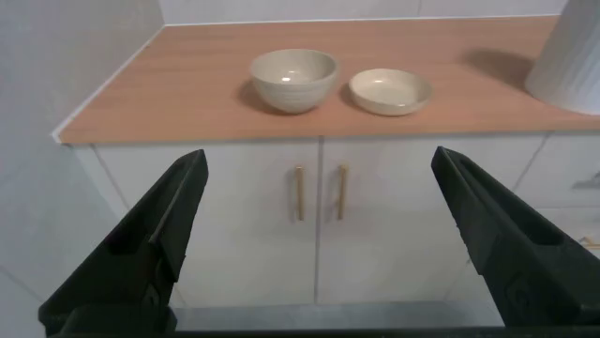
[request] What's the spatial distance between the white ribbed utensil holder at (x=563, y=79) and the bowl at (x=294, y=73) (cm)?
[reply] approx. 44.9 centimeters
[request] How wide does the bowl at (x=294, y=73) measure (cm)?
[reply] approx. 12.1 centimeters
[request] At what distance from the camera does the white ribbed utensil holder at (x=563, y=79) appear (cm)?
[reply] approx. 49.6 centimeters
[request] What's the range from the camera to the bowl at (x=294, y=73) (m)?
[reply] approx. 0.552 meters
